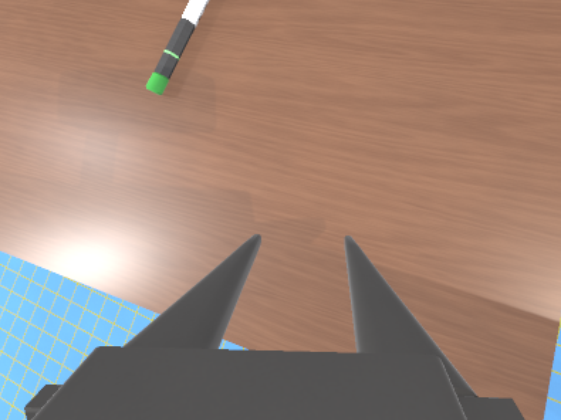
Q1. Looking at this photo, what's the depth of pixel (x=46, y=202)? Report lengths in inches.
A1. 9.2

Q2. Let me check the distance from pixel (x=161, y=134) to the pencil at (x=189, y=20). Report lengths in inches.
A2. 2.9

Q3. Any idea how far pixel (x=54, y=24) is from pixel (x=222, y=197)? Report lengths in inches.
A3. 7.6

Q4. how far away is the pencil at (x=189, y=20) from the camera in this shot
Report lengths in inches.
A4. 7.7

Q5. Quick one: pixel (x=54, y=24) or pixel (x=222, y=197), which is farther out from the camera?
A5. pixel (x=54, y=24)

